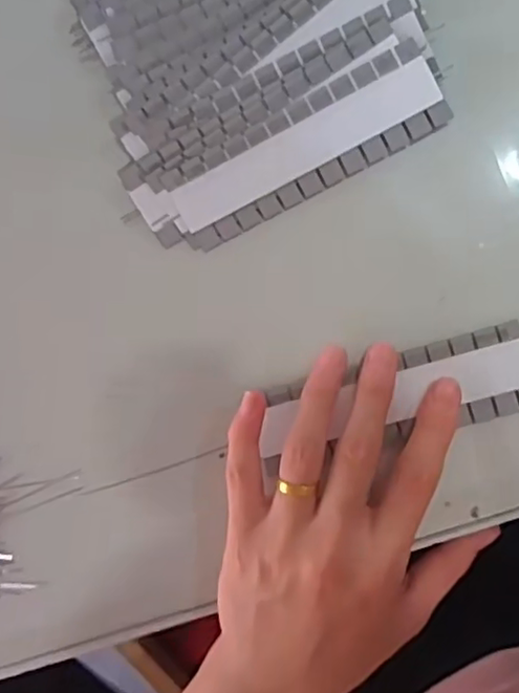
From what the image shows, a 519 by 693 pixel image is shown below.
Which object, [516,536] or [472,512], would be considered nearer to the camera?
[472,512]

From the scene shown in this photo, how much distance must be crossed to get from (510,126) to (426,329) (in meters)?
0.10

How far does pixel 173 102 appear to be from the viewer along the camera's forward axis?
0.28 m

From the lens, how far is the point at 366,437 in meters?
0.27

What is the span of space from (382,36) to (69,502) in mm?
260

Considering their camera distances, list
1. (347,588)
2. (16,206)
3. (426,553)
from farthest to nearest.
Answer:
(16,206) → (426,553) → (347,588)

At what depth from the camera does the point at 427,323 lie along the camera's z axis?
28.5 cm

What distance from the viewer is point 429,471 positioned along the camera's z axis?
27.3 centimetres

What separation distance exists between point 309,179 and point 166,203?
6.6 centimetres

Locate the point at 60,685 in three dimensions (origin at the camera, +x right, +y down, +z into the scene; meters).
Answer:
(-0.173, 0.296, 0.631)

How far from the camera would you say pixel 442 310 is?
0.28 meters

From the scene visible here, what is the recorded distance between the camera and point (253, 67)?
0.27 meters

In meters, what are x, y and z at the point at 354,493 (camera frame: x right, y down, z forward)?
(0.040, 0.059, 0.267)

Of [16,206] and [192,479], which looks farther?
[16,206]

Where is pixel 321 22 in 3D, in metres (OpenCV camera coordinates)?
(0.027, -0.140, 0.264)

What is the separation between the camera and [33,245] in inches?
15.50

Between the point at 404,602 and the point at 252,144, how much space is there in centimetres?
21.5

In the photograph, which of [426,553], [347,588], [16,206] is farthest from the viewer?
[16,206]

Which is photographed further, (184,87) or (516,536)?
(516,536)

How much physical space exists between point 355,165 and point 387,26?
0.197ft

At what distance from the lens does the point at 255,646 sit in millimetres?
284

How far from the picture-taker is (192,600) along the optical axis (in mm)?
319

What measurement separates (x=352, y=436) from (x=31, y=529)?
0.547ft
